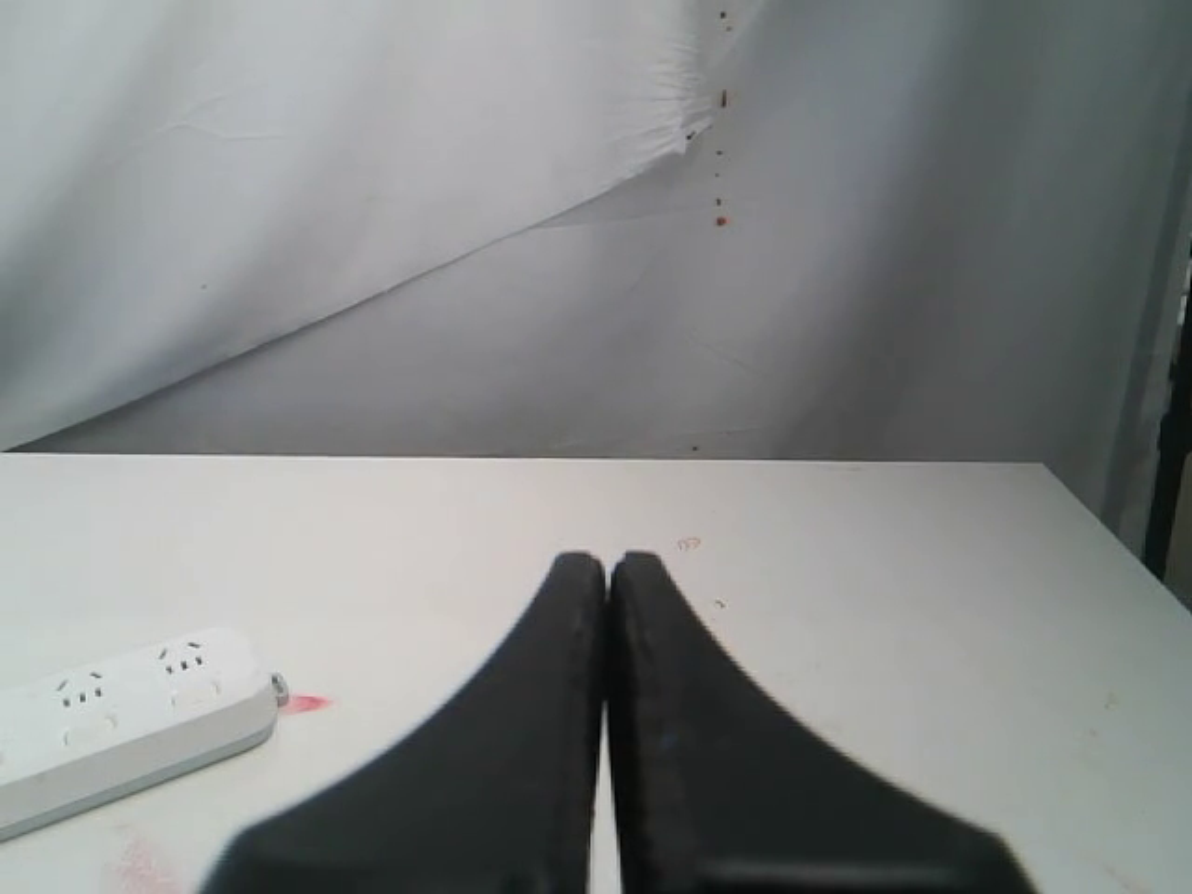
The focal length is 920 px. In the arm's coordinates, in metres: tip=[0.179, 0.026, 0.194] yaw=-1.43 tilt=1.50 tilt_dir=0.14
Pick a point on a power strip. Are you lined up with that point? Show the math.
Power strip: pixel (94, 734)
Spot straight below the gripper: below the picture
Error right in the picture ≈ -0.208 m
Error up in the picture ≈ 0.204 m
Picture right, in the arm's axes = (cos(yaw), sin(yaw)) = (cos(-1.43), sin(-1.43)) = (0.140, -0.990)
Picture up, in the arm's axes = (-sin(yaw), cos(yaw)) = (0.990, 0.140)
Move = error right × picture right + error up × picture up = -0.208 × (0.140, -0.990) + 0.204 × (0.990, 0.140) = (0.173, 0.234) m
Goal = tip + move = (0.179, 0.026) + (0.173, 0.234) = (0.352, 0.260) m
Length of the move = √(0.173² + 0.234²) = 0.291 m
Lined up (within 0.02 m)? 0.291 ≥ 0.02, so no
